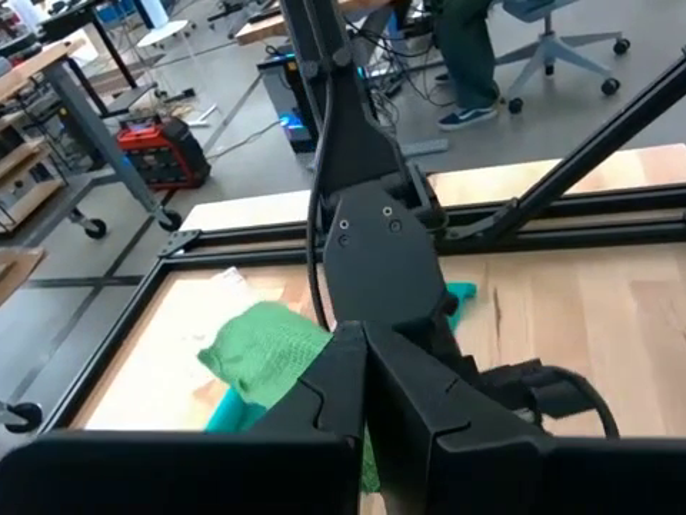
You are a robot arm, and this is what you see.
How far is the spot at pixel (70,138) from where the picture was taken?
2707 mm
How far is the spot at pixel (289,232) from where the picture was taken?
709 mm
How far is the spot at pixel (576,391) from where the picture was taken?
279 mm
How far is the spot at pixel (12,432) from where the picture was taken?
1764 mm
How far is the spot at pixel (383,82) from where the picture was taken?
3062 mm
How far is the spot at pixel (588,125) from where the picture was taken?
2110 mm
